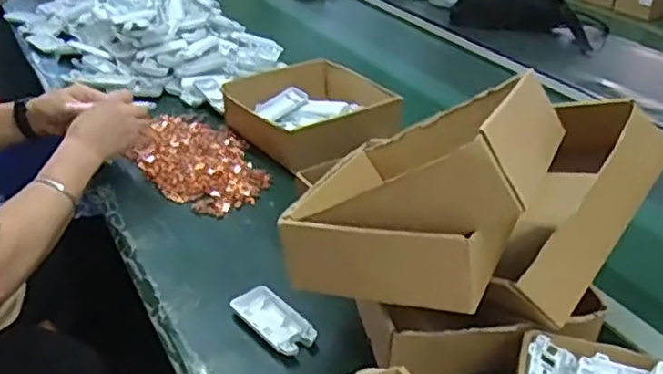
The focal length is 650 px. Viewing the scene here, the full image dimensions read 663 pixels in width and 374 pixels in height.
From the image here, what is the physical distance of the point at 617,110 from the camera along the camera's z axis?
1.977 ft

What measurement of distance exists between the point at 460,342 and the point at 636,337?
21.1 centimetres

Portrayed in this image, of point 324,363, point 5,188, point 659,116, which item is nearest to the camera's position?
point 324,363

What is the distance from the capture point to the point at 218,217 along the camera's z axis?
2.730 ft

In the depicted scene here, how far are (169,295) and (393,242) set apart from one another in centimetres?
28.8

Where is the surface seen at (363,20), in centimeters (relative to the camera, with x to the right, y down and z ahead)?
(9.0, -46.3, 182.2)

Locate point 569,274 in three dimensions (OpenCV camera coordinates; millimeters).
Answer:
(202, 74, 559)

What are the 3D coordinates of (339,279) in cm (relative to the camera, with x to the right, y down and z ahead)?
(0.6, 7.7, 54.7)

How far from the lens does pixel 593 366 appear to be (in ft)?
1.750

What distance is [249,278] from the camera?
2.416 feet

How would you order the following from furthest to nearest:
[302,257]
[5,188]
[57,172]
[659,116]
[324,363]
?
[659,116] > [5,188] > [57,172] > [324,363] > [302,257]

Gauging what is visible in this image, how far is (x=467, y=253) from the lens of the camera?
50.0cm

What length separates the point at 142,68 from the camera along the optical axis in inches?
45.74

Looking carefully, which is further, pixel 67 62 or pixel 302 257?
pixel 67 62

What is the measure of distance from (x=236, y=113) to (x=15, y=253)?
1.320ft

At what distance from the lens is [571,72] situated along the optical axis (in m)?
1.375

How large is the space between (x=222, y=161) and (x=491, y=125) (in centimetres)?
51.3

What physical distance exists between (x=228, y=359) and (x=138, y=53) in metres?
0.717

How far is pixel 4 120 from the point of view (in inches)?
36.57

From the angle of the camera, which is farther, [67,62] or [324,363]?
[67,62]

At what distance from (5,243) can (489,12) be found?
48.34 inches

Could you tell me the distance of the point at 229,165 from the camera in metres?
0.911

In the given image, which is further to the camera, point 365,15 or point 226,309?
point 365,15
